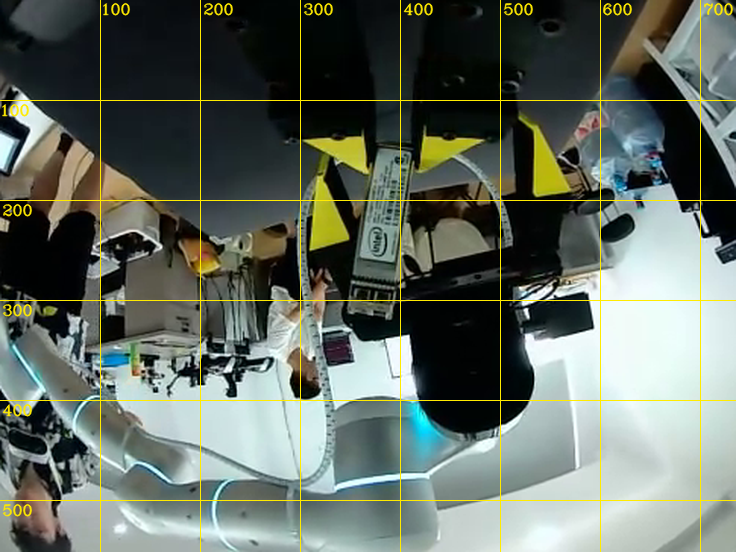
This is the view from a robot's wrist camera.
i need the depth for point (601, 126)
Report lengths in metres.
about 1.17 meters
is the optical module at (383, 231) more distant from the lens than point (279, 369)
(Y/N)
N
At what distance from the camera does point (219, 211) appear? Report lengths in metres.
about 0.51 meters
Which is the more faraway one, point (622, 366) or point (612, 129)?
point (622, 366)
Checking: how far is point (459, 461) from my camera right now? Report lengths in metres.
about 2.41 meters
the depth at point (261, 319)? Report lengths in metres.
about 2.51 meters
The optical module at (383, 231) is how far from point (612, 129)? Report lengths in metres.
about 1.71 meters
